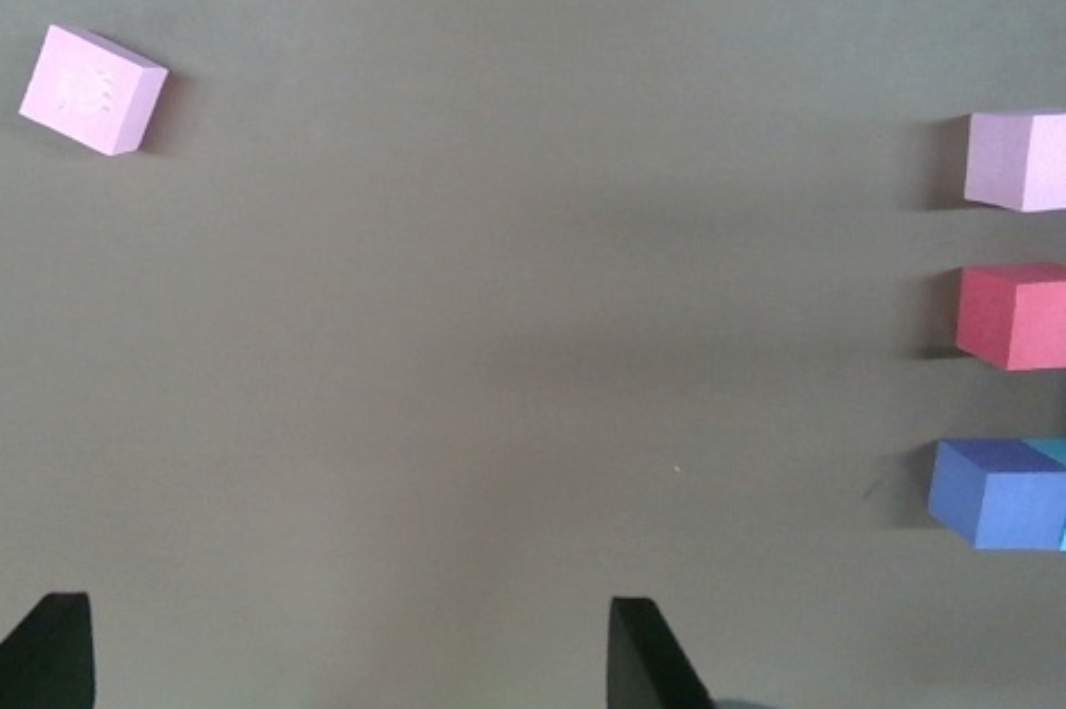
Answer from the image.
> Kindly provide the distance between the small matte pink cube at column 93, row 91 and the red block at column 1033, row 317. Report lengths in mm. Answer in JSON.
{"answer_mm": 628}
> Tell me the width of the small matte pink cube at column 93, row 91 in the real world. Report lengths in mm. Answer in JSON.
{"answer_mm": 73}
